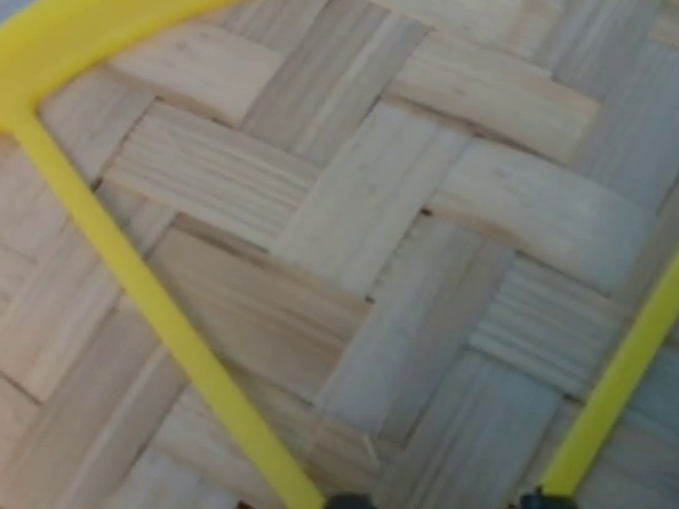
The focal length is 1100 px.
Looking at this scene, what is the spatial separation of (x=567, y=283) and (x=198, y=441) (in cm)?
4.6

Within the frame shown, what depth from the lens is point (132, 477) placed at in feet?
0.408

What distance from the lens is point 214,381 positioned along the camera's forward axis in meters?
0.127

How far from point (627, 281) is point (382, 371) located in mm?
31

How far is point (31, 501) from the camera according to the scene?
12.6 centimetres

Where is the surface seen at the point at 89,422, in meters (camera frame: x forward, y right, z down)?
(0.128, -0.028, 0.019)

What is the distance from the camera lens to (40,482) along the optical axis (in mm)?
127

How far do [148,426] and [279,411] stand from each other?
0.049 feet

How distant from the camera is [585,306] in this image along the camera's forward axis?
0.126 meters

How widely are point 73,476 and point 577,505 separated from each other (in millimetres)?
56

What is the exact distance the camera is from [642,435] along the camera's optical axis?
0.394 feet

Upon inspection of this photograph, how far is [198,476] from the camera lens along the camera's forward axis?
0.404 ft

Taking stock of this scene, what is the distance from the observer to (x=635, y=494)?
117 millimetres

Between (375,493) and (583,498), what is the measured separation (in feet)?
0.074

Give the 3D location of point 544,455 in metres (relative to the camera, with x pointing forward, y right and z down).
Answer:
(0.119, 0.022, 0.022)

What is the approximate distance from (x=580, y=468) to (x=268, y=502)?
0.114 ft

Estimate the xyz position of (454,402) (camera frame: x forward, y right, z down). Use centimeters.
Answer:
(12.2, 1.3, 1.7)

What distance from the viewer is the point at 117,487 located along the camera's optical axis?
124 mm
